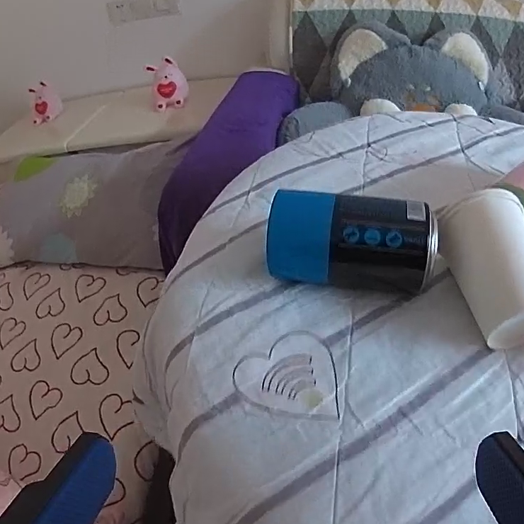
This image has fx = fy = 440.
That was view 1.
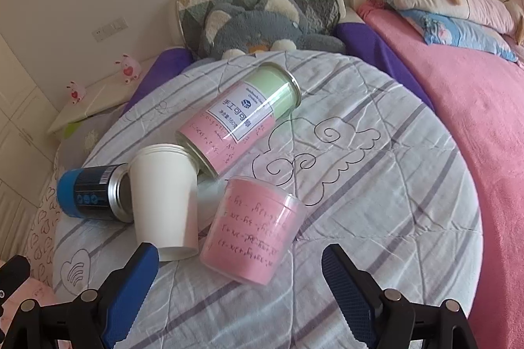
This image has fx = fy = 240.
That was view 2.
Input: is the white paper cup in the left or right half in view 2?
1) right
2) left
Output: 2
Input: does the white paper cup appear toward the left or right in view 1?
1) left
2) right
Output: 2
